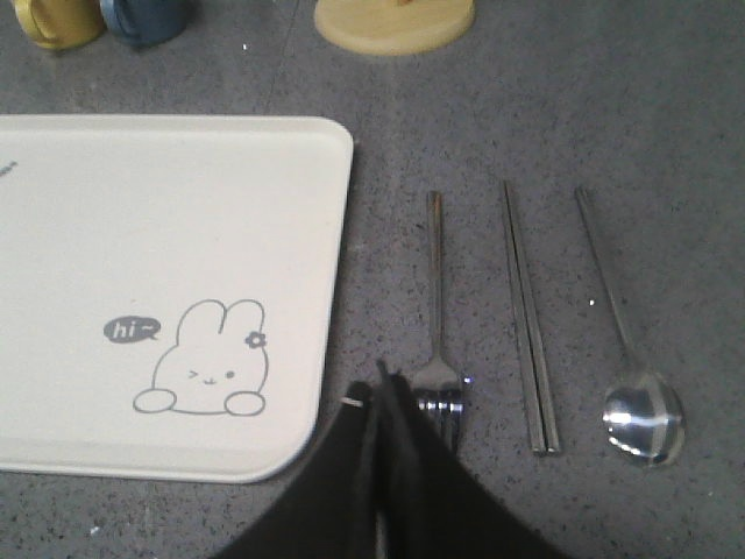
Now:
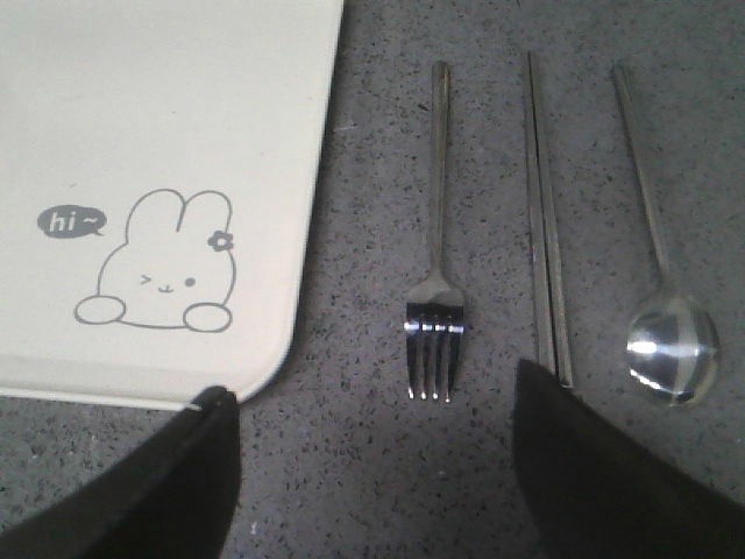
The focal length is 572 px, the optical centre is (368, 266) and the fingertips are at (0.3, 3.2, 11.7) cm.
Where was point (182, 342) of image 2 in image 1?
[223, 425]
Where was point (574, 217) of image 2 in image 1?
[552, 309]
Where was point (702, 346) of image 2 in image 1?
[670, 415]
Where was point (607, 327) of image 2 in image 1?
[586, 400]
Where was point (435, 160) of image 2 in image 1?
[432, 267]
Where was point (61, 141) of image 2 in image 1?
[123, 265]
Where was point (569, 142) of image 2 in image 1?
[543, 249]
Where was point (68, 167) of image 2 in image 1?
[129, 285]
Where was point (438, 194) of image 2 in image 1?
[436, 295]
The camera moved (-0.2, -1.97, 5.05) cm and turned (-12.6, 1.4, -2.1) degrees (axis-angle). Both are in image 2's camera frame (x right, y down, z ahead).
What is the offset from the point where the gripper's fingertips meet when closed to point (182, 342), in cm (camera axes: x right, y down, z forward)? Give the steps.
In image 1: (223, 425)
Lens distortion: small
Without the rotation = (223, 425) rotated by (12.6, -1.4, 2.1) degrees = (210, 290)
Parallax in y = 290 - 342 = -52 px
Pixels from centre = 290 - 266 = 24 px
Depth = (focal length * move down - pixels from centre * move ahead) / parallax = (572 * (-1.97) - 24 * 5.05) / (-52) = (-1126.84 - 121.2) / (-52) = -1248.04 / (-52) = 24.0 cm
Right of the camera = (x - centre x) * depth / focal length = (182 - 368) * 24.0 / 572 = -7.8 cm
Down from the camera = (y - centre y) * depth / focal length = (342 - 266) * 24.0 / 572 = 3.2 cm
Offset = (right, down, depth) - fingertips = (-7.8, 3.2, 24.0) - (0.3, 3.2, 11.7) = (-8.1, 0.0, 12.3) cm
Would the fingertips close on that exact spot? no
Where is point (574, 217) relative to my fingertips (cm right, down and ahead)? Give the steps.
In image 1: (552, 309)
Lens distortion: small
Without the rotation = (552, 309) rotated by (12.6, -1.4, 2.1) degrees = (538, 189)
Parallax in x = 538 - 574 = -36 px
Pixels from centre = 538 - 368 = 170 px
Depth = (focal length * move right - pixels from centre * move ahead) / parallax = (572 * (-0.2) - 170 * 5.05) / (-36) = (-114.4 - 858.5) / (-36) = -972.9 / (-36) = 27.0 cm
Right of the camera = (x - centre x) * depth / focal length = (574 - 368) * 27.0 / 572 = 9.7 cm
Down from the camera = (y - centre y) * depth / focal length = (217 - 266) * 27.0 / 572 = -2.3 cm
Offset = (right, down, depth) - fingertips = (9.7, -2.3, 27.0) - (0.3, 3.2, 11.7) = (9.4, -5.5, 15.3) cm
Would the fingertips close on that exact spot? no
